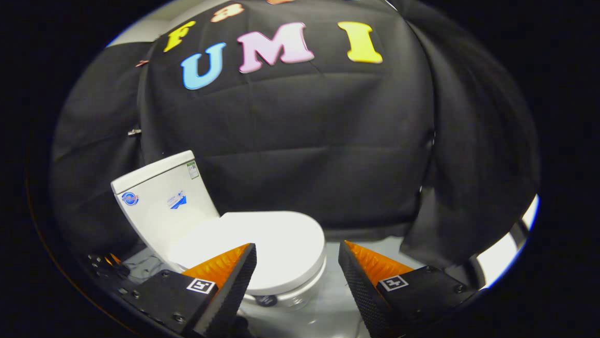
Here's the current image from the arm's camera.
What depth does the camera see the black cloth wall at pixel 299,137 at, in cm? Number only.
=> 70.9
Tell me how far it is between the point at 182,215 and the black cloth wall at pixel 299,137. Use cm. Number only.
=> 57.7
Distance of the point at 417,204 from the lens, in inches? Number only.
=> 26.7
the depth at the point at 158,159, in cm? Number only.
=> 94.6
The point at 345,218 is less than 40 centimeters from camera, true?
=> no
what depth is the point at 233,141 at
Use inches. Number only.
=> 30.5
